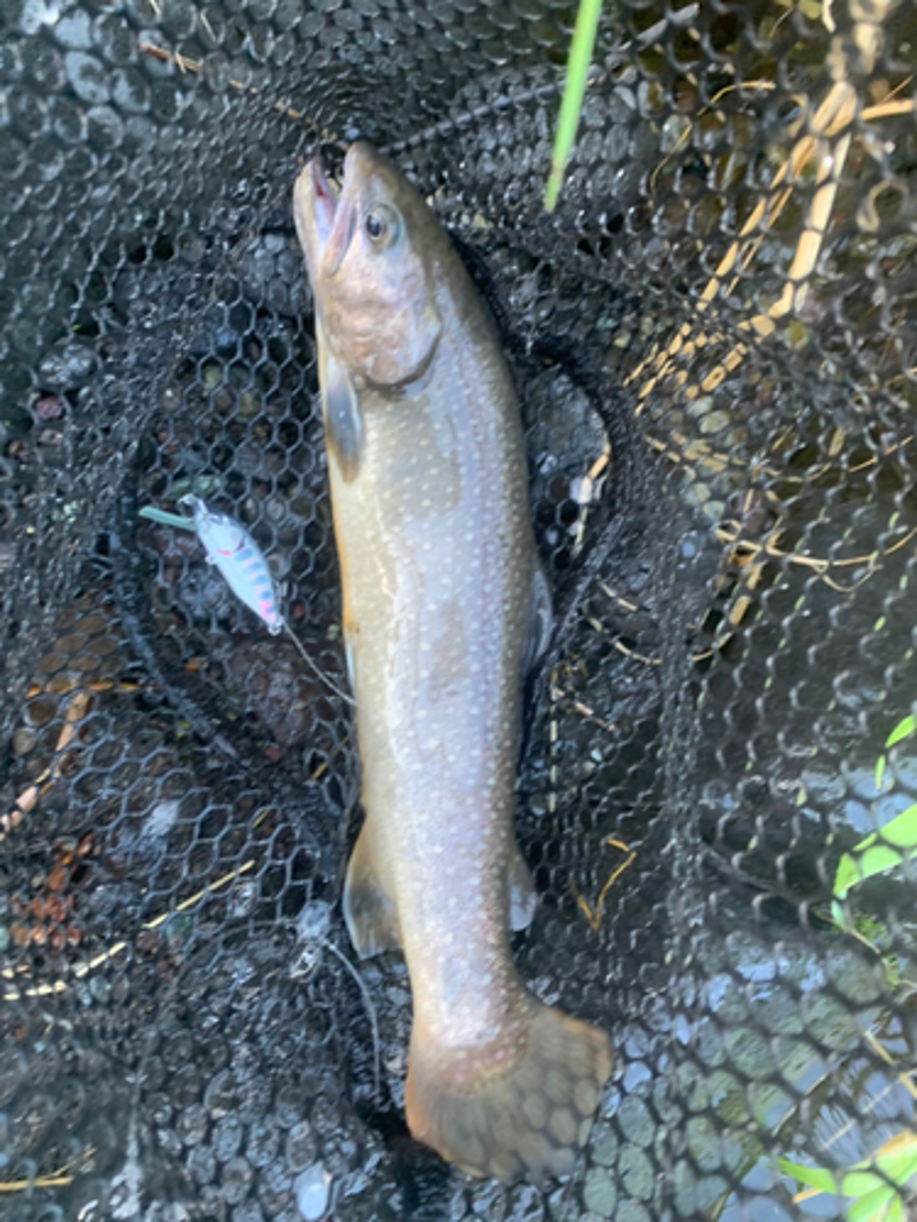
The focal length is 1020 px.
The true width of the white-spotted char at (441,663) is 61 millimeters.
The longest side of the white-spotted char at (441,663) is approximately 340 millimeters.
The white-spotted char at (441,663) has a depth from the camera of 328 millimeters.
